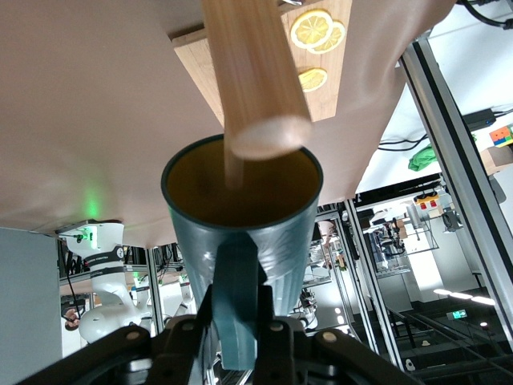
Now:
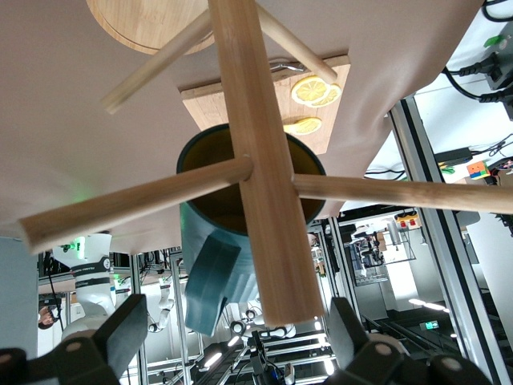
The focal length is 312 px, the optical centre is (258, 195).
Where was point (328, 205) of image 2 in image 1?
[342, 185]
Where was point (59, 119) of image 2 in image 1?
[49, 79]
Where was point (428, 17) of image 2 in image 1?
out of view
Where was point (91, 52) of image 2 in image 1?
out of view
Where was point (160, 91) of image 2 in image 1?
[150, 40]
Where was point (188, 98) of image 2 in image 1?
[180, 45]
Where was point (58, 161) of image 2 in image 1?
[56, 134]
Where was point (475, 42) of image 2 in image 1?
out of view
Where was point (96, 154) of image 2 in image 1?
[94, 124]
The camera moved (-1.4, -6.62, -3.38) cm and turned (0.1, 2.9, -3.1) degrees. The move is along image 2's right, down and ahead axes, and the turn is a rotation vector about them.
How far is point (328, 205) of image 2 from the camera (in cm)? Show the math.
Same point in image 1: (342, 185)
Lens distortion: small
Without the rotation = (342, 185) rotated by (-0.1, -2.9, 3.1) degrees = (326, 190)
Parallax in y = 190 - 205 = -15 px
Pixels from centre = 190 - 195 = -5 px
Depth = (focal length * move down - pixels from centre * move ahead) / parallax = (312 * (-6.62) - (-5) * (-3.38)) / (-15) = (-2065.44 - 16.9) / (-15) = -2082.34 / (-15) = 138.8 cm
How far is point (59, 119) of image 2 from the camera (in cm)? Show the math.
Same point in image 1: (49, 79)
Lens distortion: small
Without the rotation = (49, 79) rotated by (-0.1, -2.9, 3.1) degrees = (32, 64)
Parallax in y = 64 - 119 = -55 px
Pixels from centre = 64 - 195 = -131 px
Depth = (focal length * move down - pixels from centre * move ahead) / parallax = (312 * (-6.62) - (-131) * (-3.38)) / (-55) = (-2065.44 - 442.78) / (-55) = -2508.22 / (-55) = 45.6 cm
